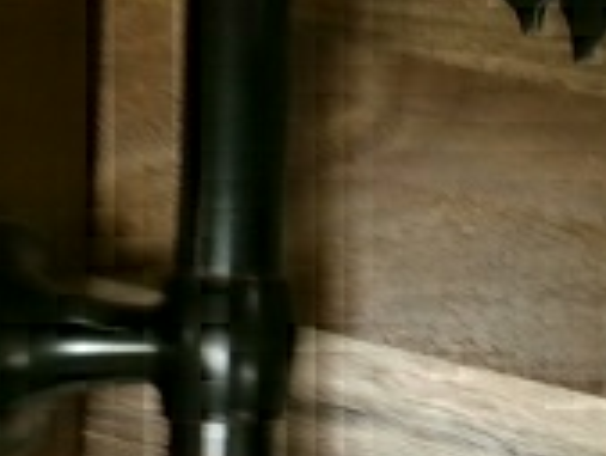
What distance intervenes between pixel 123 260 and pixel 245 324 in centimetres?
8.4

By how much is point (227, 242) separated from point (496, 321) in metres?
0.088

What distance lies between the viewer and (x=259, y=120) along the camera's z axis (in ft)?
0.717

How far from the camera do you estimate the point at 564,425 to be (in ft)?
0.885

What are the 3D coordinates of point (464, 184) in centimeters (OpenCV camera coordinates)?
(4.1, -1.1, 27.7)

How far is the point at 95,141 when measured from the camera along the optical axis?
29.2 cm

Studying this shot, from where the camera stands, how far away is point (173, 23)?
0.953ft

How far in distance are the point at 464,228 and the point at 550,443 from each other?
57mm

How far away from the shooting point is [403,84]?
0.920ft

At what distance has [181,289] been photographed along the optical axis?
0.217 m

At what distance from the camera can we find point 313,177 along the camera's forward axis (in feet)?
0.928

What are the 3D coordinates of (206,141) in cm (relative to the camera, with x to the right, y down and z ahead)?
(-1.9, -1.7, 21.9)

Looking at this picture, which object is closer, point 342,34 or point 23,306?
point 23,306

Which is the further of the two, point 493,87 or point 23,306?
point 493,87

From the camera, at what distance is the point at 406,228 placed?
0.913ft

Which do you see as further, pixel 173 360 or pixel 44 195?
pixel 44 195

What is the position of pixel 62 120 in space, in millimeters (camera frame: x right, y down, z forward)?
(-58, -26, 271)

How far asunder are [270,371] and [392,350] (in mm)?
70

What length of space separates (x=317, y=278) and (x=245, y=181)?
69mm

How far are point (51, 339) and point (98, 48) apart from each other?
10.5 cm

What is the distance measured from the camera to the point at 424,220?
27.8cm
